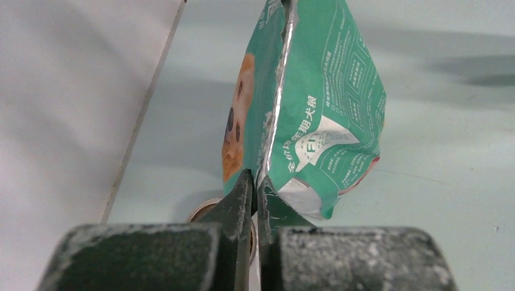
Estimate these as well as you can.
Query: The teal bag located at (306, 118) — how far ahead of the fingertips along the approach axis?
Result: 4.4 cm
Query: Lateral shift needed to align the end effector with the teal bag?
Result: right: 3.4 cm
